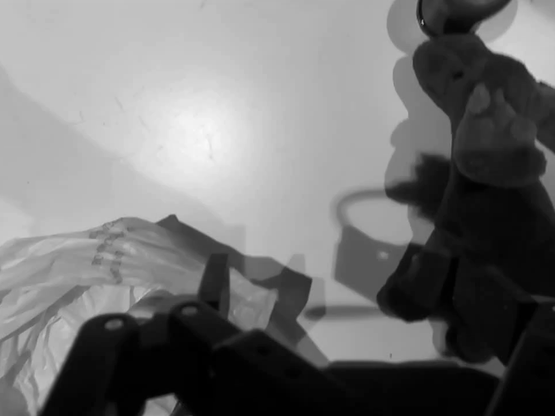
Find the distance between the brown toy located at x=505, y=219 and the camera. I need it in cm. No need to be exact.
24
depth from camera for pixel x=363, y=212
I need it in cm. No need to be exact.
32
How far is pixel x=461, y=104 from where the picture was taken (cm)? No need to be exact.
25
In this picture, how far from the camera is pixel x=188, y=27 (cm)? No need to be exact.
32
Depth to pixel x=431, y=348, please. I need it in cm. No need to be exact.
33
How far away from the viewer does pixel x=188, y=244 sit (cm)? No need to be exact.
33
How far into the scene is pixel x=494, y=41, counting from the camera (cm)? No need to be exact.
30
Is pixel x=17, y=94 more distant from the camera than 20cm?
yes
